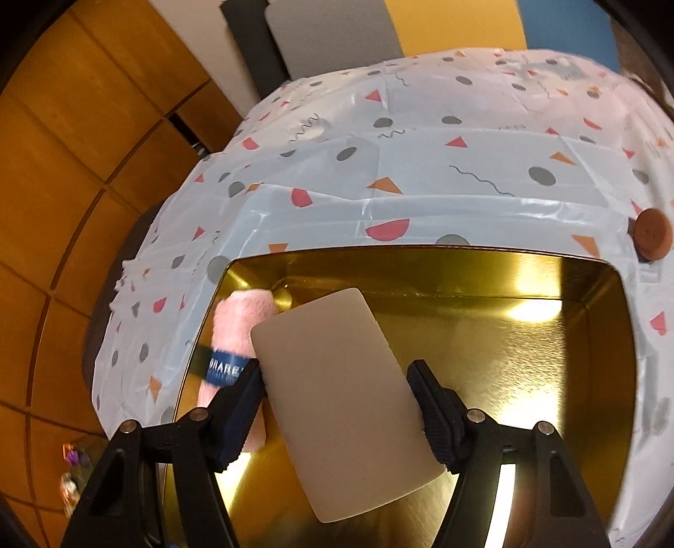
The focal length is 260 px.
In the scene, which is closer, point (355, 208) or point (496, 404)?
point (496, 404)

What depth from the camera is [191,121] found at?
0.783m

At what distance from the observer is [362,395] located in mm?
94

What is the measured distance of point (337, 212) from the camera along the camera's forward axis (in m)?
0.232

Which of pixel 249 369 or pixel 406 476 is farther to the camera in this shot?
pixel 249 369

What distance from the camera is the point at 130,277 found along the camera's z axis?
0.392 meters

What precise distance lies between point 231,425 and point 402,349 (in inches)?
4.70

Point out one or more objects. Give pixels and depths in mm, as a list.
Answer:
- white sponge block (341, 396): 94 mm

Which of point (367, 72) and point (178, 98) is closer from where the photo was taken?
point (367, 72)

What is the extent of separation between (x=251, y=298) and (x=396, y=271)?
0.100m

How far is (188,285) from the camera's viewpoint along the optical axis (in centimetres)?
28.4

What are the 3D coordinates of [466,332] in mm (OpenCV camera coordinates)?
(83, 24, 149)

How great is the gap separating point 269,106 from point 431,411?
721 millimetres

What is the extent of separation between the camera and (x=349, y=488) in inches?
2.86

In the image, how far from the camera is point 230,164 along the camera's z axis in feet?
1.259

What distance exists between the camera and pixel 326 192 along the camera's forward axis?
0.826ft

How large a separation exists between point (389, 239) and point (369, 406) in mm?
142

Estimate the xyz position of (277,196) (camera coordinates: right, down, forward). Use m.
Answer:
(-0.064, -0.109, 0.271)
